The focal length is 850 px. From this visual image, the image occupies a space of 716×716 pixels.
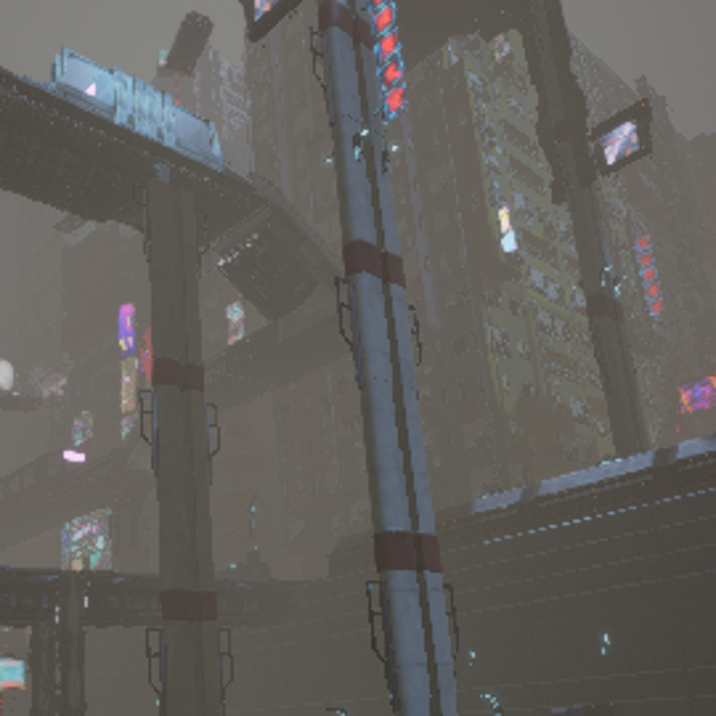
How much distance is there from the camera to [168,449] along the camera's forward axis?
1235 inches

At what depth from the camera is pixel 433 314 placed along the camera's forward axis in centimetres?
5526

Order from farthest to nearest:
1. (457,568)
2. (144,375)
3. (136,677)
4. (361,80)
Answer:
(144,375) > (136,677) > (457,568) > (361,80)

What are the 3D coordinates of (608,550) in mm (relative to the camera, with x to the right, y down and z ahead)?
(9530, 7505, 32235)

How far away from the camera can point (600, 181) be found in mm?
71504

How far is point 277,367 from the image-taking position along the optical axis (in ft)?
174

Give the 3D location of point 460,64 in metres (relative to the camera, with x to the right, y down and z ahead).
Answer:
(6.61, -18.98, 59.79)

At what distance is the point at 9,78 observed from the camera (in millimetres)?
33724

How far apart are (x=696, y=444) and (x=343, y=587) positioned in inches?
710

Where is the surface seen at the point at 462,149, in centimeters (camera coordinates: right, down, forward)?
(667, -1311, 5789)

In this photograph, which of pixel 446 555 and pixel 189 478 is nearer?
pixel 189 478

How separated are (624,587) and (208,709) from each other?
1600 cm

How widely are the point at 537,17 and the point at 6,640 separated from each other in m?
59.1

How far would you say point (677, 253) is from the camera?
7882 cm

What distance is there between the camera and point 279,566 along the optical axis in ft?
218

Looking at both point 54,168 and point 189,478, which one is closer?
point 189,478

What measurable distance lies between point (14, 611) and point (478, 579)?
19.4 meters

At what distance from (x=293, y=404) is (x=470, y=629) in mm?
29197

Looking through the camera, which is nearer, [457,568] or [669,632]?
[669,632]

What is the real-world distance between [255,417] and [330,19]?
4636 centimetres

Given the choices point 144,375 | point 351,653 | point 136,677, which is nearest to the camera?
point 351,653

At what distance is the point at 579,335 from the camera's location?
6335cm

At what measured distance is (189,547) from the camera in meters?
31.0
